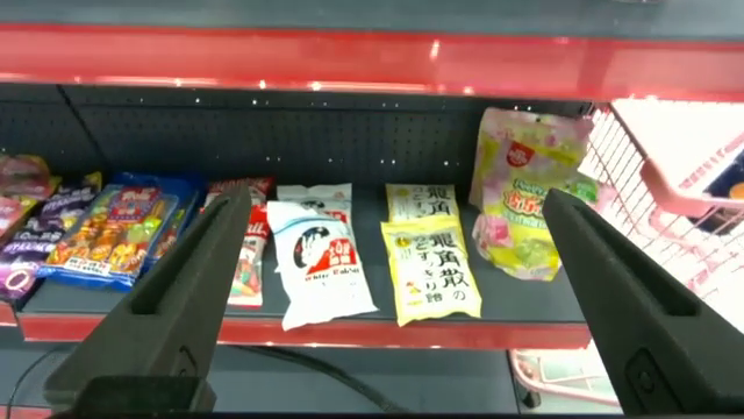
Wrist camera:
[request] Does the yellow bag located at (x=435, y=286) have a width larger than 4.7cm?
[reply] yes
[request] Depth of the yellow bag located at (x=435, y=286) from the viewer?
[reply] 0.54m
